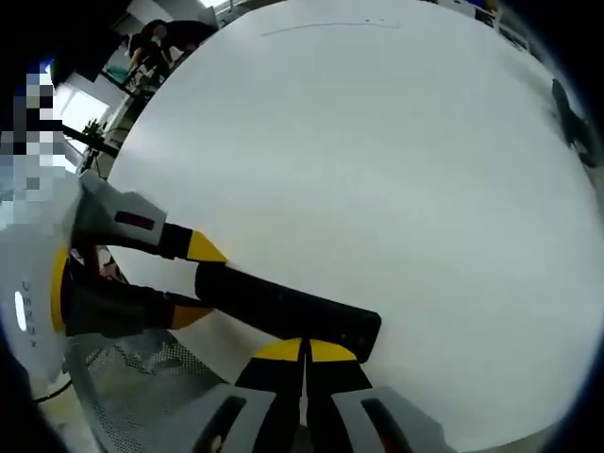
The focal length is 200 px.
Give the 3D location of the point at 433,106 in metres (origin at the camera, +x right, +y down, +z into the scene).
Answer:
(0.129, -0.136, 0.129)

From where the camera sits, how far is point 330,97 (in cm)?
16.3

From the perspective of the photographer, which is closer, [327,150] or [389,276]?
[389,276]

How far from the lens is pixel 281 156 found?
16.8 centimetres

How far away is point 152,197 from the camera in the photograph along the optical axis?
233 millimetres

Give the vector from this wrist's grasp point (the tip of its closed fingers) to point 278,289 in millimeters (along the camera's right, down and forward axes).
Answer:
(-29, -22, 15)

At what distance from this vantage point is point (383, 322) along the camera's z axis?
0.122 metres

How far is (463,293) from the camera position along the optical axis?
0.348 ft

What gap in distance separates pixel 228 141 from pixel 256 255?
0.139 m

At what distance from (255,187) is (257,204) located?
0.017 metres

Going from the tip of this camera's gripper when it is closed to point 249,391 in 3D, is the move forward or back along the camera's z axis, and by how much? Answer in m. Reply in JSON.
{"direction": "back", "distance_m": 0.076}

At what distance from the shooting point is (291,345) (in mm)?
91

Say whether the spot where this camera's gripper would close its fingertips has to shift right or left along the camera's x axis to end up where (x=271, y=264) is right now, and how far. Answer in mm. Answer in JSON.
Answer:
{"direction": "left", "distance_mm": 36}

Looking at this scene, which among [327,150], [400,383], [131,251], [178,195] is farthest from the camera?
[131,251]

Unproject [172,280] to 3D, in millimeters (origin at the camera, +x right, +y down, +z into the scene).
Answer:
(-148, 42, 189)

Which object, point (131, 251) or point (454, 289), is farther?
point (131, 251)

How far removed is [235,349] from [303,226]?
0.396 feet

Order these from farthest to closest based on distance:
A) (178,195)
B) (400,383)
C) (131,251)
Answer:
(131,251) → (178,195) → (400,383)

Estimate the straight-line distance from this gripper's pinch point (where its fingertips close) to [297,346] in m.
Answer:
0.039

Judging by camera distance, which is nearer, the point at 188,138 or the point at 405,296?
the point at 405,296

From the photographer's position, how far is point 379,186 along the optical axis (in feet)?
0.451

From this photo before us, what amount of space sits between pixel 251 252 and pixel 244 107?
185mm

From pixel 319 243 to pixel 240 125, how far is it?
0.170 meters

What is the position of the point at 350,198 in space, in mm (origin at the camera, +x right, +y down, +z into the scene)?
(35, -34, 143)

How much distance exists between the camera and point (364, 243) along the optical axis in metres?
0.135

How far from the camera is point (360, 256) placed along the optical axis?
5.30 inches

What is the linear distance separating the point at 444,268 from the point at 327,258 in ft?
0.286
